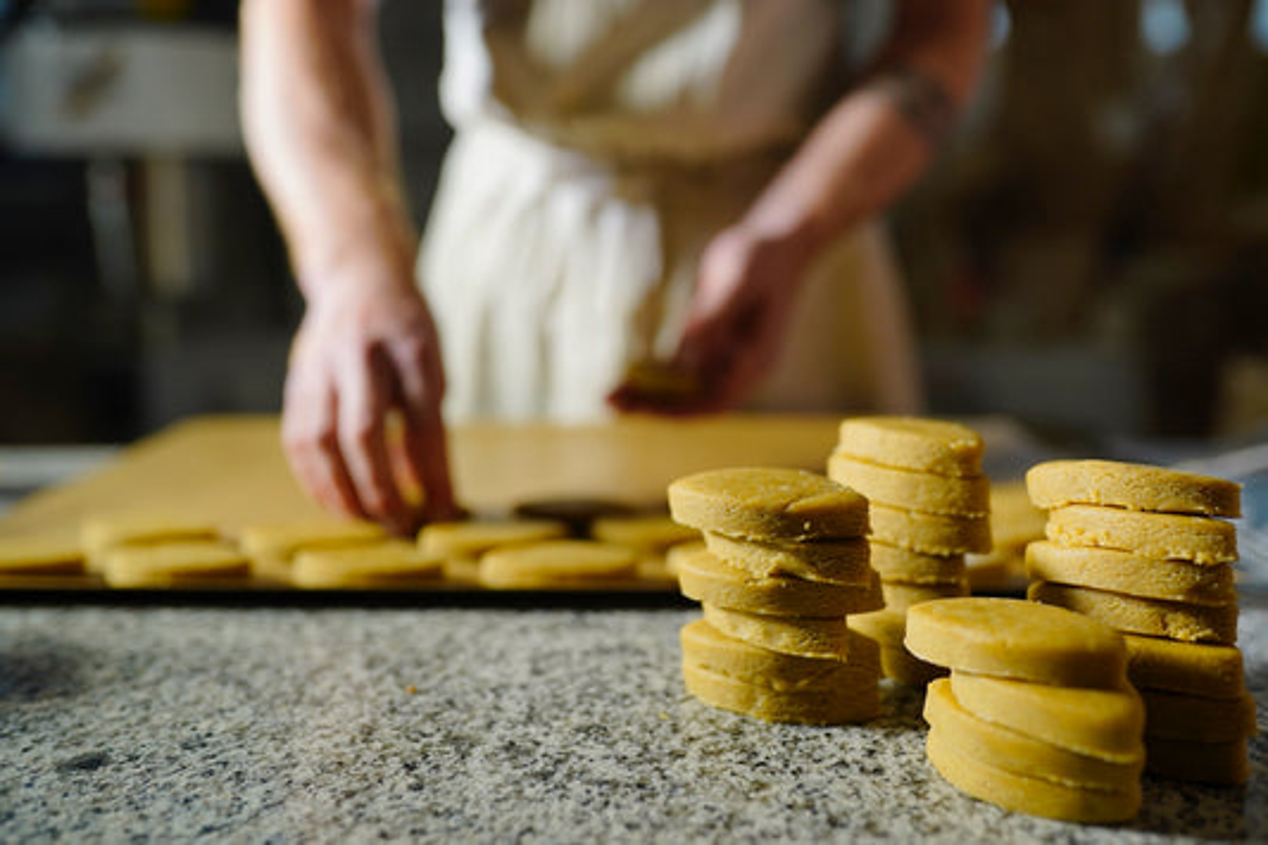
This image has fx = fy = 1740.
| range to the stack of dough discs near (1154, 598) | 535 millimeters |
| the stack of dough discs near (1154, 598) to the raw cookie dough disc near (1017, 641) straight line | 57 millimeters |
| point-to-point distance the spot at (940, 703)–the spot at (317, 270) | 391 millimeters |
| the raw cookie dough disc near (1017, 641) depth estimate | 508 millimeters |
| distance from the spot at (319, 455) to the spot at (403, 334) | 64 millimeters |
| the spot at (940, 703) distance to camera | 531 millimeters |
